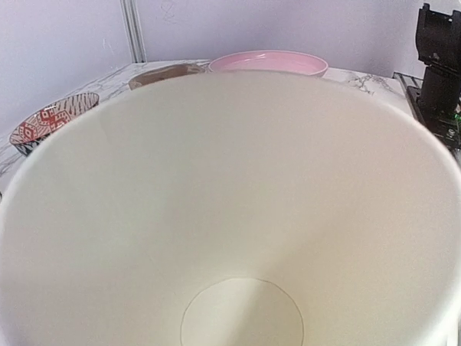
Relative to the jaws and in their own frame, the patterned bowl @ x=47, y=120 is 9 inches left, 2 inches up and 9 inches forward.
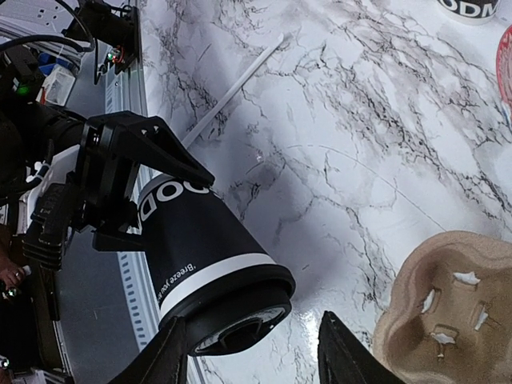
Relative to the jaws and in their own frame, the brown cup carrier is 5 inches right, 3 inches down and 1 inch forward.
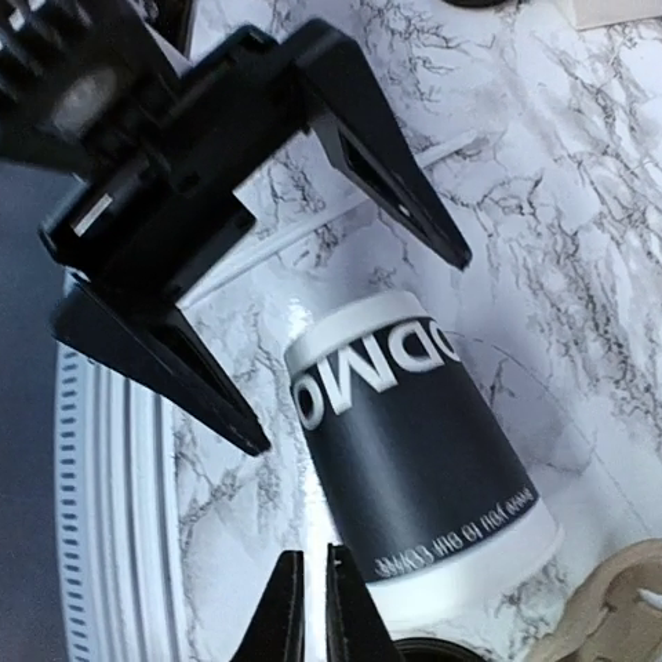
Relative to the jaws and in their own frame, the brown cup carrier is 7 inches right, 4 inches down and 1 inch forward.
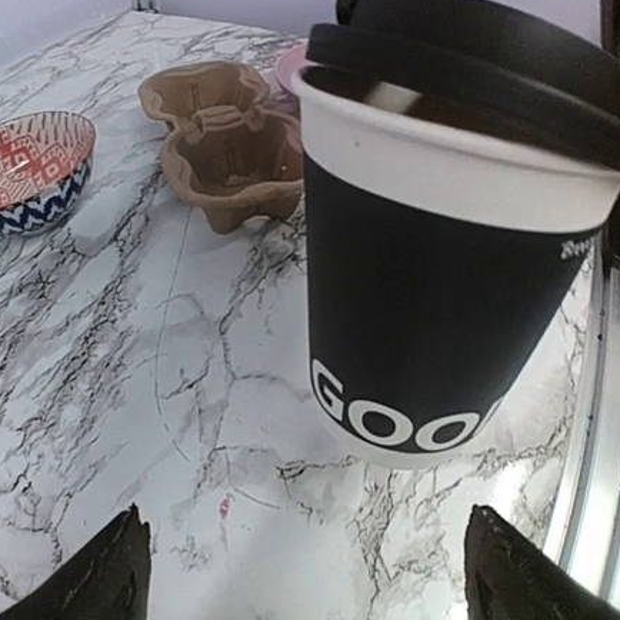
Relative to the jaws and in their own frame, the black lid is 1 inch right, 4 inches up and 1 inch forward.
